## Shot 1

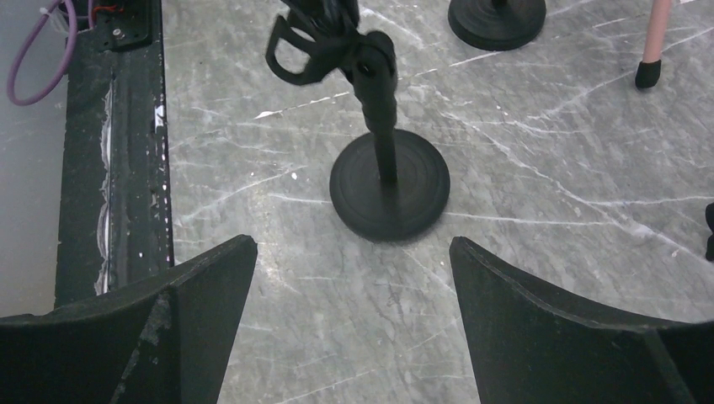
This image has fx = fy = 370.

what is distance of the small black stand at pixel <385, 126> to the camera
23.3cm
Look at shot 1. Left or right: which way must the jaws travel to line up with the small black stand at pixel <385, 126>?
right
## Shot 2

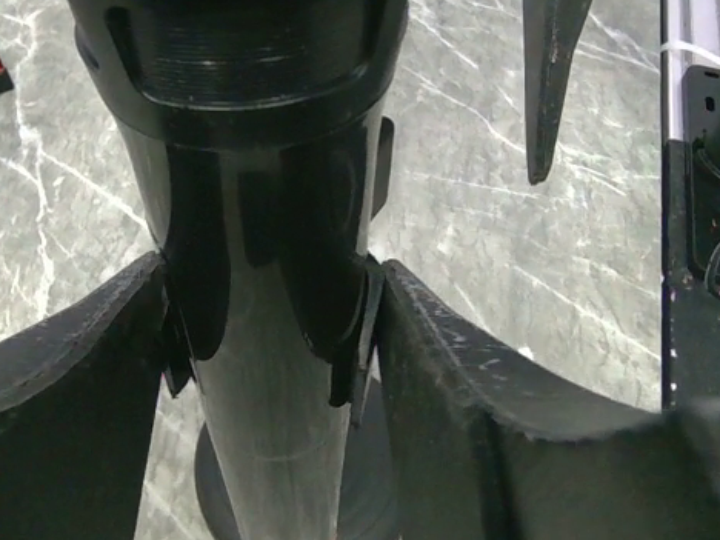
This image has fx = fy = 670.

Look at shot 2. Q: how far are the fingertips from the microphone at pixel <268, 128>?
7.2cm
